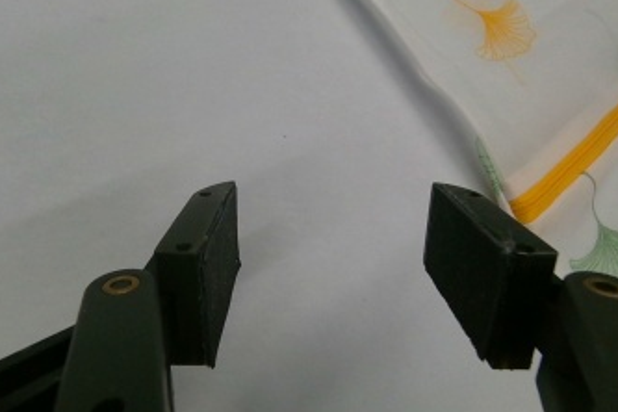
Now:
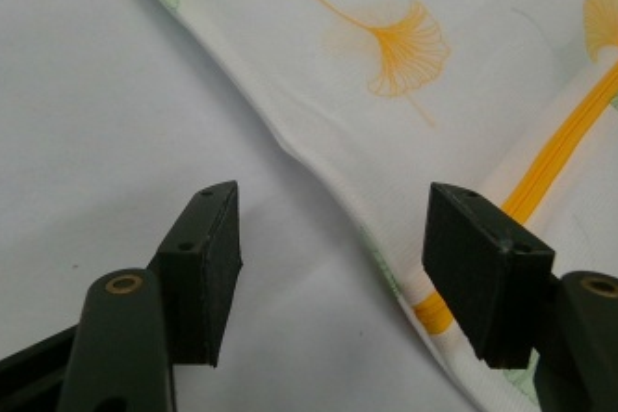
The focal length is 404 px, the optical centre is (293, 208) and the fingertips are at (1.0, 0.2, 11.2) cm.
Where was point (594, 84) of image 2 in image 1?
out of view
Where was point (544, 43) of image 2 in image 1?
[610, 39]
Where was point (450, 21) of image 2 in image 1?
[535, 14]
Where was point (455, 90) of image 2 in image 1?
[539, 63]
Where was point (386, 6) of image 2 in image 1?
out of view
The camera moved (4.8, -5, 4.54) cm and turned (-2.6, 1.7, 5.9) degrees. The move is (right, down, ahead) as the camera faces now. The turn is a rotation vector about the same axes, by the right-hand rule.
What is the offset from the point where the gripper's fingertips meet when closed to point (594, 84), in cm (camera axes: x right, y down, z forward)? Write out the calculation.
In image 1: out of view, so can't triangulate
Estimated depth ~ 19.2 cm
Right of the camera ~ 14.5 cm
Down from the camera ~ -5.9 cm
Offset = (right, down, depth) - fingertips = (14.5, -5.9, 19.2) - (1.0, 0.2, 11.2) = (13.5, -6.1, 8.0) cm
Between the fingers? no
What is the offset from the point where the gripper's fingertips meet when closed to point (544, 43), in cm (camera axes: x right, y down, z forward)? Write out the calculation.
In image 1: (610, 39)
Lens distortion: small
With the camera's turn undone = (610, 39) rotated by (2.6, -1.7, -5.9) degrees = (578, -10)
Parallax in y = -10 - 43 = -53 px
Pixels from centre = -10 - 208 = -218 px
Depth = (focal length * move down - pixels from centre * move ahead) / parallax = (404 * (-5) - (-218) * 4.54) / (-53) = (-2020 - (-989.72)) / (-53) = -1030.28 / (-53) = 19.4 cm
Right of the camera ~ 12.2 cm
Down from the camera ~ -8.0 cm
Offset = (right, down, depth) - fingertips = (12.2, -8.0, 19.4) - (1.0, 0.2, 11.2) = (11.2, -8.2, 8.2) cm
Between the fingers? no
